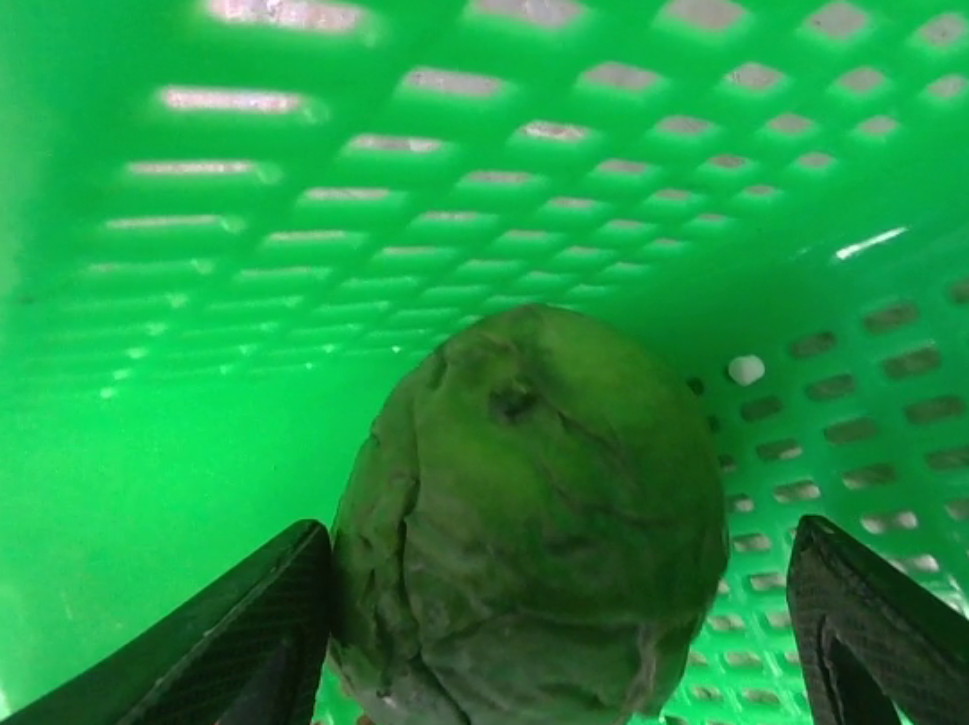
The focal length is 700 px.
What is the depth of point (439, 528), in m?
0.08
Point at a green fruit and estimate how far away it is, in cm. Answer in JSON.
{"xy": [531, 541], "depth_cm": 8.0}
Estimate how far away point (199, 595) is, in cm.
7.1
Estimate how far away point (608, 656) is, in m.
0.08
